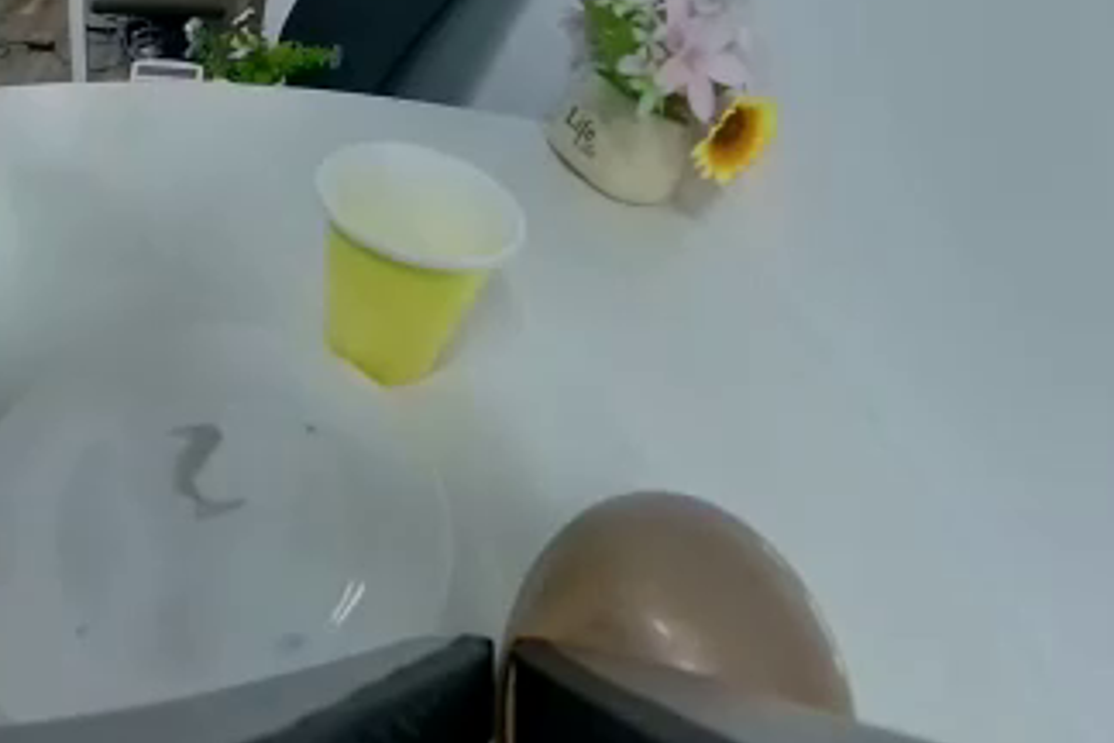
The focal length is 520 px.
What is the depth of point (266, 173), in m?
0.273
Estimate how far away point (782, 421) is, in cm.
30.3
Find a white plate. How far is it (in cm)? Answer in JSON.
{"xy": [208, 510], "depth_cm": 14.5}
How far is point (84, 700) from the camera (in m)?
0.098
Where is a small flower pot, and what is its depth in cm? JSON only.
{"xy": [634, 156], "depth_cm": 40.2}
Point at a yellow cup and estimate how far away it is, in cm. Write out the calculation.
Pixel: (421, 221)
Endpoints: (327, 338), (454, 158)
Size in the image = √((454 - 327)² + (338 - 158)²) = 220 px
Physical size ≈ 8.7 cm
Depth = focal length · physical size / size in the image = 520 · 8.7 / 220 = 20.6 cm
